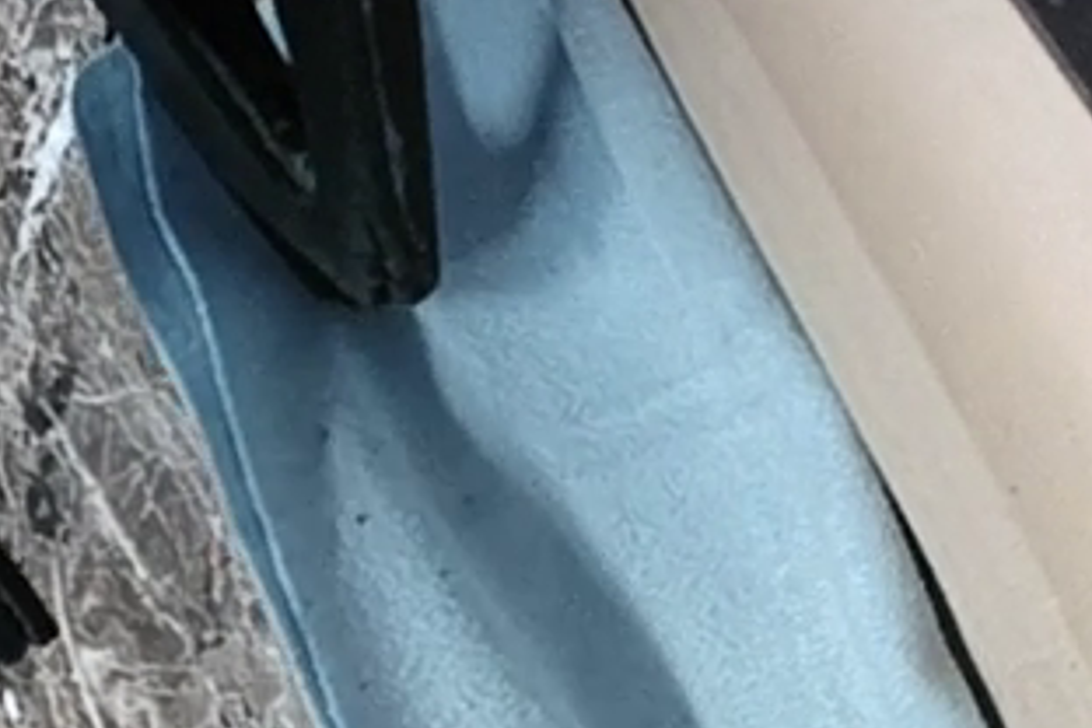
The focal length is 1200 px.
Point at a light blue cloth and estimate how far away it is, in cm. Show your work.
Pixel: (565, 523)
Endpoints: (303, 666), (845, 414)
Apparent size = sqrt((845 - 303)^2 + (666 - 414)^2) = 598 px
Actual size: about 5.7 cm
Distance = focal length * actual size / apparent size = 1200 * 5.7 / 598 = 11.4 cm
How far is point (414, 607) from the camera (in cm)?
11.4
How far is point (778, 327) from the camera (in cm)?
11.0
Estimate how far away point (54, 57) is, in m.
0.193
